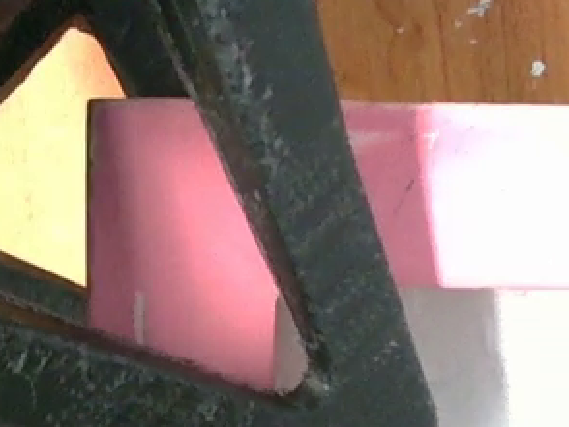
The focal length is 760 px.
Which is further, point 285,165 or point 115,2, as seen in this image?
point 115,2

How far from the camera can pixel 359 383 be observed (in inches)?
2.98

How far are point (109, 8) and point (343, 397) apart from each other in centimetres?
5.6

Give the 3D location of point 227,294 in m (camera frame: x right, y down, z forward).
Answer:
(-0.006, 0.008, 0.078)

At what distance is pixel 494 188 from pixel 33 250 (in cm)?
20.0

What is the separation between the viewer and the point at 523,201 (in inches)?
3.29

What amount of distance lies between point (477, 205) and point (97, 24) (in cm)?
5.1

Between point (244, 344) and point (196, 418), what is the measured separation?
1.2 cm

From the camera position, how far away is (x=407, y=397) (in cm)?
7.9

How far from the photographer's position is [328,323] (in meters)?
0.073

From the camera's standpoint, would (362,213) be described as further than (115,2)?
No

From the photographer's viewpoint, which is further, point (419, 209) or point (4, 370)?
point (419, 209)

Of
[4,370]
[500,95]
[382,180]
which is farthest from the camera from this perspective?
[500,95]

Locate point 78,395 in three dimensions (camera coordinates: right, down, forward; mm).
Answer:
(-18, 16, 62)

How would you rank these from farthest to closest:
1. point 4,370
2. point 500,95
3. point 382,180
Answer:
point 500,95 → point 382,180 → point 4,370

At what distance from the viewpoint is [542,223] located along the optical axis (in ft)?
0.276

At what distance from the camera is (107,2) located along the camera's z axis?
0.096 meters

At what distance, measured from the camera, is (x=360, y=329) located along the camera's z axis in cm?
7.4

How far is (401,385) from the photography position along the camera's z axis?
78 mm

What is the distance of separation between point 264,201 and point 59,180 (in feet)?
0.661

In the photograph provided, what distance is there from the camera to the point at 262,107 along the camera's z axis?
0.064m

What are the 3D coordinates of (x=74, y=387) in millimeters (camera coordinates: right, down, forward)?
(-18, 15, 62)
